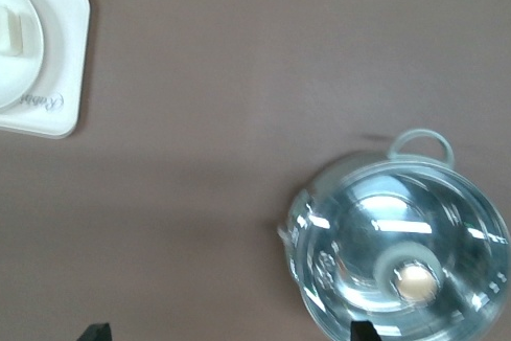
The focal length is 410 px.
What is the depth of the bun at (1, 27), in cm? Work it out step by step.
Actual size ≈ 6.6 cm
Endpoints: (1, 5), (1, 54)
Apparent size = 54 - 5 = 49 px
Depth = focal length × actual size / apparent size = 410 × 6.6 / 49 = 55.2 cm
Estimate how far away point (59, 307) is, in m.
0.638
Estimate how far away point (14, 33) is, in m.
0.570
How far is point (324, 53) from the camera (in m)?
0.564
